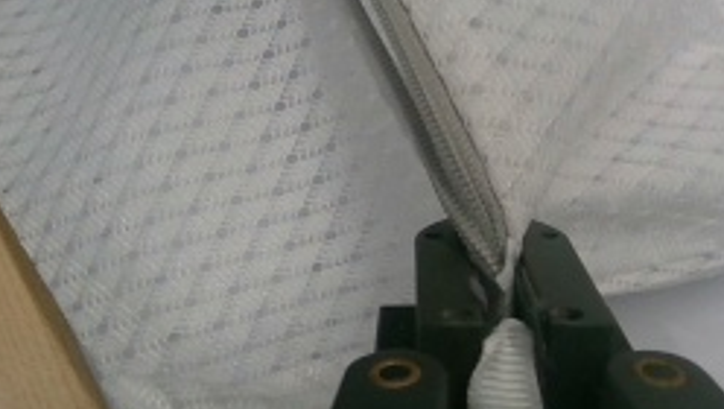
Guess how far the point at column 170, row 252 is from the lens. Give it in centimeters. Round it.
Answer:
14
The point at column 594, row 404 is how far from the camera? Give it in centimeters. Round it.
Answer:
7
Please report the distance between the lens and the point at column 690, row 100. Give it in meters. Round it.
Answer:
0.16
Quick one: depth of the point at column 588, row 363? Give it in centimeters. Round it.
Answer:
7
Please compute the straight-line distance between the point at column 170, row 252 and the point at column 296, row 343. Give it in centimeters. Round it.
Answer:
3
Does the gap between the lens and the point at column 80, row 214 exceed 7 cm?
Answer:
yes
